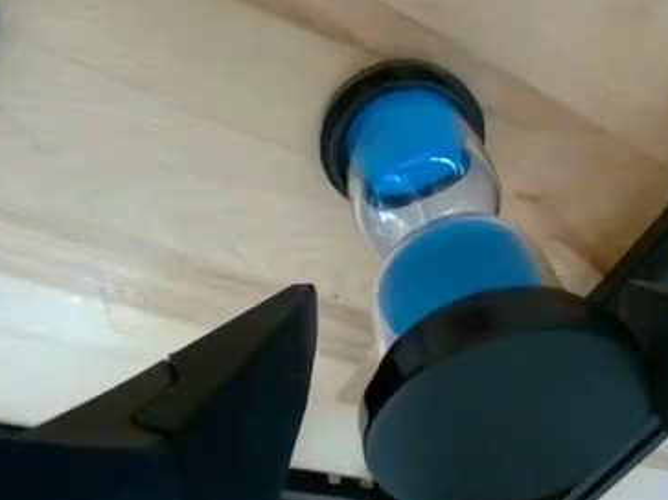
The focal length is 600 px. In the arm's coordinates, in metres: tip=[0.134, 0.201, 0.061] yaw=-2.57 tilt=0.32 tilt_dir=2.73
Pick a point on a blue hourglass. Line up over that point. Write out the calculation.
Blue hourglass: pixel (427, 239)
Going straight down, the gripper lands at: (479, 311)
Offset right in the image: about -0.009 m
Offset up in the image: about 0.015 m
Image right, in the arm's axes = (cos(yaw), sin(yaw)) = (cos(-2.57), sin(-2.57)) = (-0.841, -0.541)
Image up, in the arm's axes = (-sin(yaw), cos(yaw)) = (0.541, -0.841)
Move = offset right * image right + offset up * image up = -0.009 * (-0.841, -0.541) + 0.015 * (0.541, -0.841) = (0.016, -0.008) m
New position = tip + move = (0.134, 0.201) + (0.016, -0.008) = (0.150, 0.193) m
Length of the move = sqrt(0.016^2 + (-0.008)^2) = 0.018 m
Lined up to begin with (within 0.02 m)? 0.018 < 0.02, so yes
